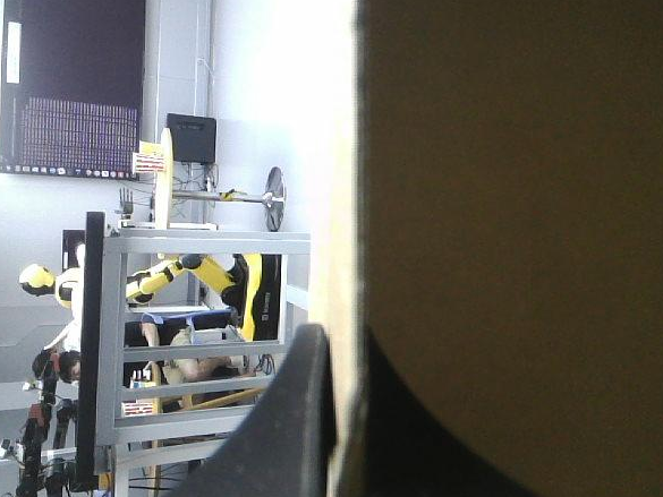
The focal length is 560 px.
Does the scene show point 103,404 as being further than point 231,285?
No

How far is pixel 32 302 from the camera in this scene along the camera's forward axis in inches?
215.46

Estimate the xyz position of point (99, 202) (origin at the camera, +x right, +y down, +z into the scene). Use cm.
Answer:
(-231.2, -46.6, 558.5)

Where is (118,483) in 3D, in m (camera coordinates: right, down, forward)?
(-0.696, 0.769, 1.891)

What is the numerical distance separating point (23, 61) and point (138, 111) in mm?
1119

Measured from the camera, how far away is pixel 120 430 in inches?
68.93

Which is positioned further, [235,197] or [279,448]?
[235,197]

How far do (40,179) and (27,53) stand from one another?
1209 mm

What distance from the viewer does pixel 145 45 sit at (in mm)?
5624

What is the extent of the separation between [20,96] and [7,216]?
3.801 ft

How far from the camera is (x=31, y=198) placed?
17.810ft

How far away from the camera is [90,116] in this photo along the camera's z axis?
18.116 ft

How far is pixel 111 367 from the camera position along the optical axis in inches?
67.47

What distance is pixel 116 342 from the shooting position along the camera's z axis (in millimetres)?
1712

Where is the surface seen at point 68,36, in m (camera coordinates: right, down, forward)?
(-2.571, -2.079, 5.422)

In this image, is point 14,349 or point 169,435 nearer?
point 169,435

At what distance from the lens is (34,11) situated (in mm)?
5328

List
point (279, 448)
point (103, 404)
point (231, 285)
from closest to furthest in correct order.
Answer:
point (279, 448) < point (103, 404) < point (231, 285)

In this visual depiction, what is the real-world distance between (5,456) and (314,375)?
2150 mm

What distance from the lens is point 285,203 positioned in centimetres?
384.7

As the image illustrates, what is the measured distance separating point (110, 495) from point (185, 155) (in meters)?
4.19

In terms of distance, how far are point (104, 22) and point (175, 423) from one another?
497.3cm

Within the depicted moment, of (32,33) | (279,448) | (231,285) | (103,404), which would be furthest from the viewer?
(32,33)
